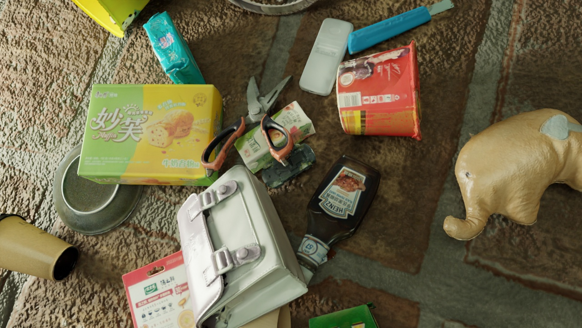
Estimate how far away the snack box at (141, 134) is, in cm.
68.5
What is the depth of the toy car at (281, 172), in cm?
65.6
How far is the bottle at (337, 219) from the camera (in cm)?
60.1
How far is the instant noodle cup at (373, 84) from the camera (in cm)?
60.8
